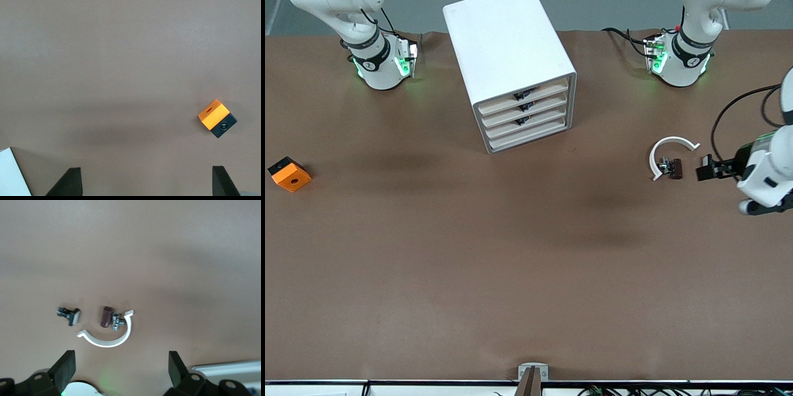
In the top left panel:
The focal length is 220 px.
Query: How much does the wrist need to advance for the fingertips to be even with the orange cube seen at (218, 119)? No need to be exact.
Result: 410 mm
Query: Is the gripper to the left of the orange cube seen at (218, 119) in the image?
Result: yes
